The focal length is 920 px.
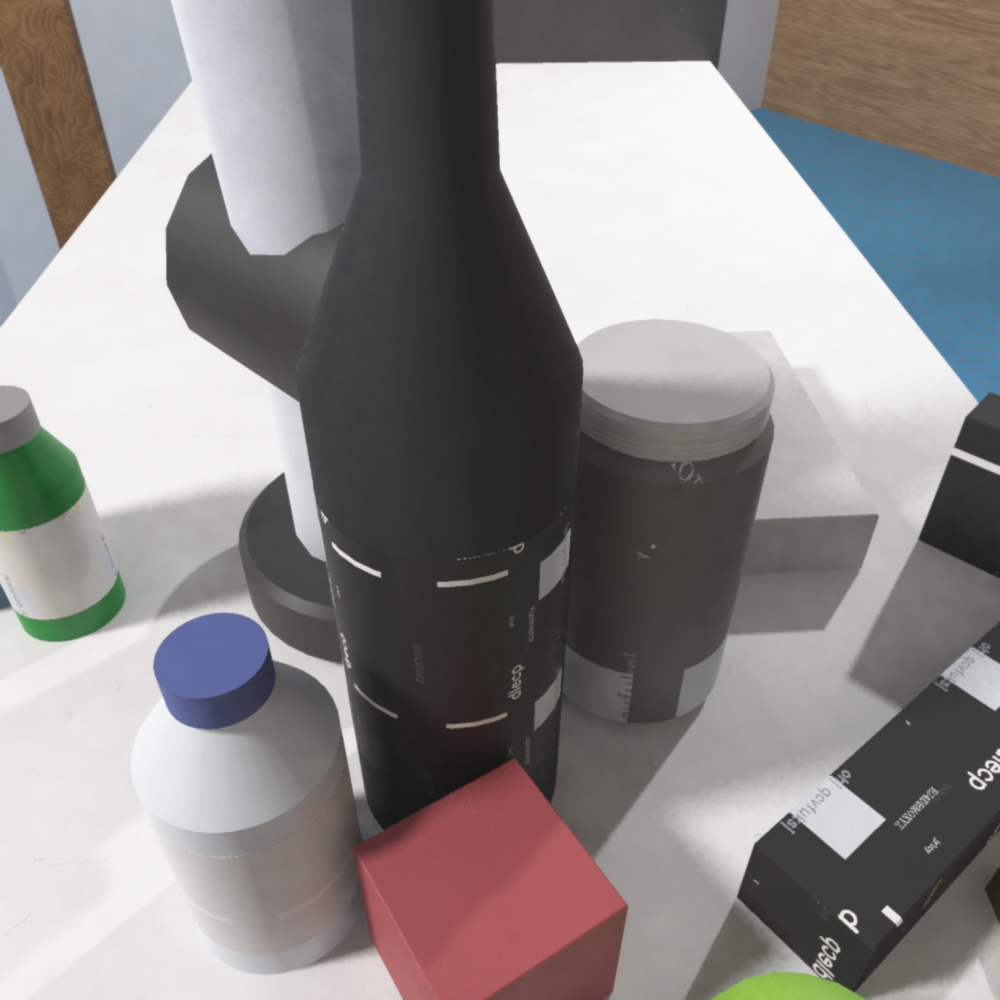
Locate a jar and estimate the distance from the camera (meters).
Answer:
[661,513], 0.301 meters

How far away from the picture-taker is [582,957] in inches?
10.37

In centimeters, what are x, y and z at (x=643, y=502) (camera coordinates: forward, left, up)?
(30.0, -4.7, -0.1)

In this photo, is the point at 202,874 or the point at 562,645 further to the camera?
the point at 562,645

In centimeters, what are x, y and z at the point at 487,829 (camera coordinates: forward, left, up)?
(27.9, 0.4, -10.0)

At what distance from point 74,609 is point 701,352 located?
11.43 inches

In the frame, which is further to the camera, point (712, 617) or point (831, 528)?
point (831, 528)

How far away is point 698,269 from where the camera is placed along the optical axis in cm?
70.5

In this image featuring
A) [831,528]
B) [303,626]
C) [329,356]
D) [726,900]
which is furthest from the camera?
[831,528]

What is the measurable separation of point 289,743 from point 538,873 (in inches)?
3.24

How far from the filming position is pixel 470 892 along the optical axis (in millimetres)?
263

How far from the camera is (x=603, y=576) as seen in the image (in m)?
0.327

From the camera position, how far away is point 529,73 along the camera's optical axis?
1119 millimetres

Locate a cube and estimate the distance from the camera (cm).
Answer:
[490, 899], 26.2 cm

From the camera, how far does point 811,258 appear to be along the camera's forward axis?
2.360 feet

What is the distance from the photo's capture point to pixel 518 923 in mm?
257

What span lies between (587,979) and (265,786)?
0.115m

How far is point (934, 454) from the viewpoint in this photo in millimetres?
522

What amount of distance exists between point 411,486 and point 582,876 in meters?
0.130
